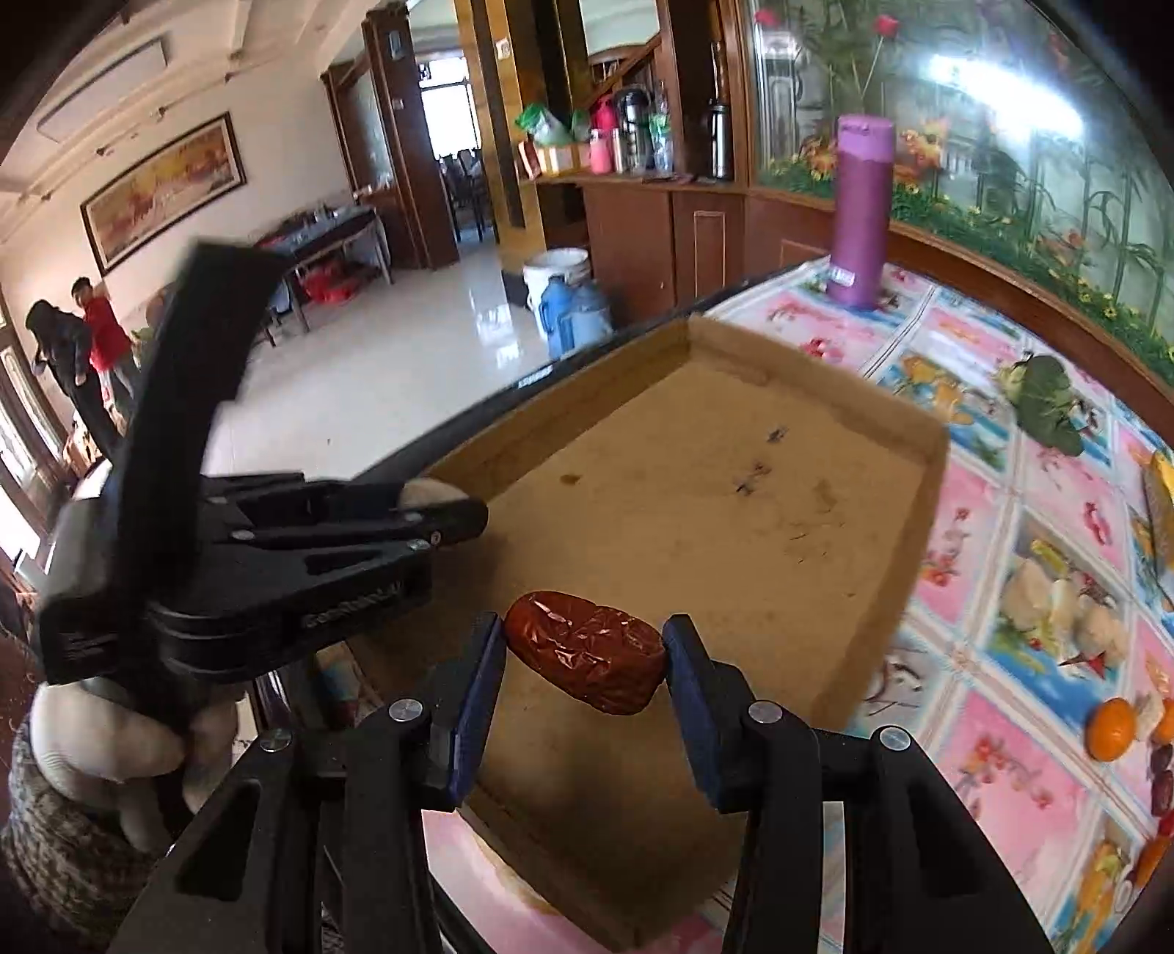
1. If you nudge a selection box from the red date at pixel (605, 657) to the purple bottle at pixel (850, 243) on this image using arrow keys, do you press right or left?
right
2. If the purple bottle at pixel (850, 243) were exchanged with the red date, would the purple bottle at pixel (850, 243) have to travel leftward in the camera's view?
yes
